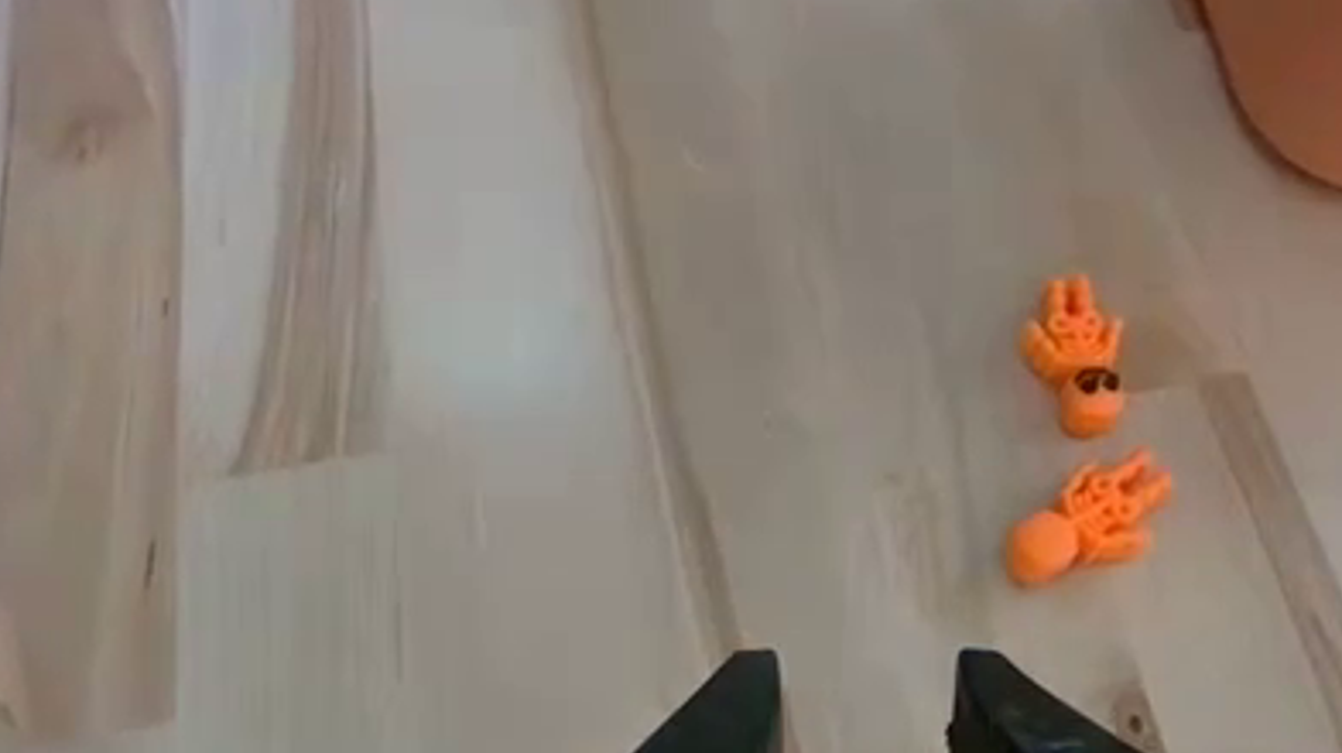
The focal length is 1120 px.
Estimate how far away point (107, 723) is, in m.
0.201
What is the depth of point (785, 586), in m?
0.214
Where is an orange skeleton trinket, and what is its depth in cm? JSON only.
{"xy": [1086, 532], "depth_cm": 20.8}
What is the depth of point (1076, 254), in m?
0.246
